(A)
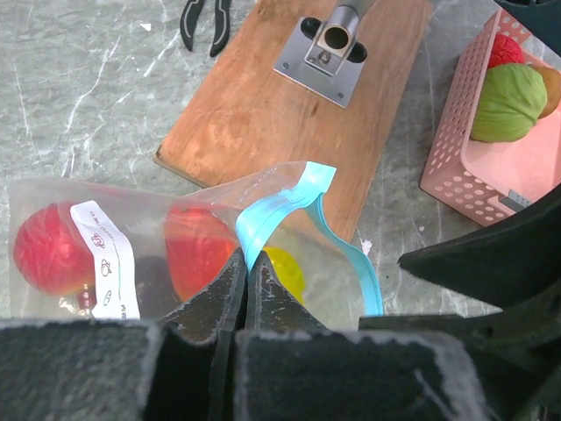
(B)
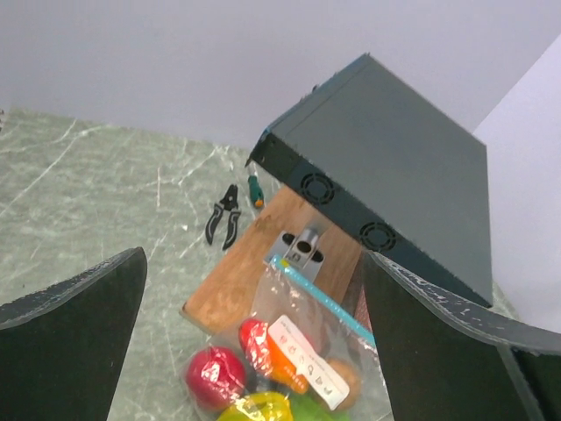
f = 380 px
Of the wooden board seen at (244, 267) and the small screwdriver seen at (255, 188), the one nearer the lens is the wooden board.
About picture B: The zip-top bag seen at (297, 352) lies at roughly 461 millimetres from the camera.
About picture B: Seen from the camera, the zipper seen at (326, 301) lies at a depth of 566 millimetres.
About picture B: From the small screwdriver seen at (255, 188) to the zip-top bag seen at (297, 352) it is 419 millimetres.
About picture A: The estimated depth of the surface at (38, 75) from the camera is 373 millimetres.
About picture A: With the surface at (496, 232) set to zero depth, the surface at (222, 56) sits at 231 millimetres.
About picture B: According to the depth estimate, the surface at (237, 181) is 829 millimetres from the camera.
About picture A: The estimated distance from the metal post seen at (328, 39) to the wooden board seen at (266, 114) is 107 millimetres.
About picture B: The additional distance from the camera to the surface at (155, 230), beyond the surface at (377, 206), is 261 millimetres.
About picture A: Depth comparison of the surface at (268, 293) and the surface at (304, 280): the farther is the surface at (304, 280).
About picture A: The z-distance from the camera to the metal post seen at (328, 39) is 423 millimetres.
